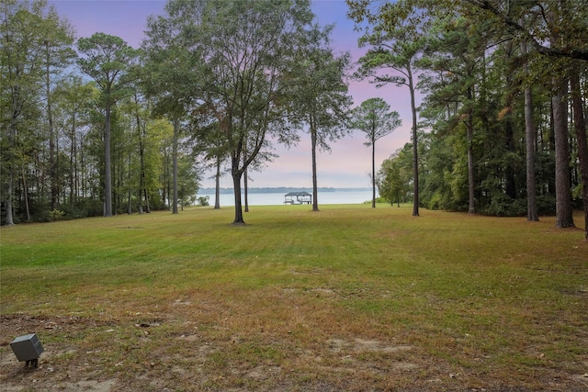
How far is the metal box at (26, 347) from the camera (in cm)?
311.7
